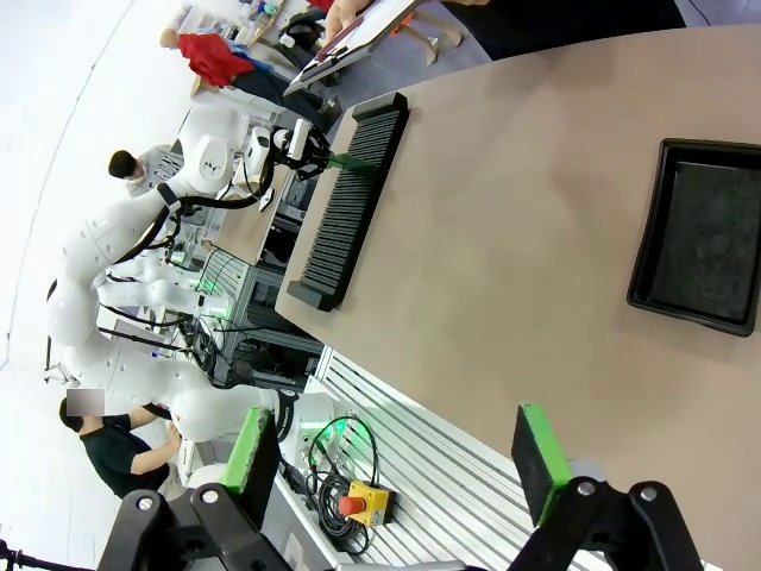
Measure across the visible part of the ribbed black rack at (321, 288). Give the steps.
Real span ≈ 47.8 cm
Edges: (310, 305), (390, 94)
Span in the image = √((390 - 310)² + (305 - 94)²) = 226 px
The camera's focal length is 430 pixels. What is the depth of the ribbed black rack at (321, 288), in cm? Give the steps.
Depth = focal length × real span / span in the image = 430 × 47.8 / 226 = 90.9 cm
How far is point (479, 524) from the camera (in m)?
0.632
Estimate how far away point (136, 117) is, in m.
3.878
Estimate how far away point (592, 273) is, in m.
0.446
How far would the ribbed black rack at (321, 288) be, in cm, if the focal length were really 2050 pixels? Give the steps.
Depth = focal length × real span / span in the image = 2050 × 47.8 / 226 = 433.6 cm
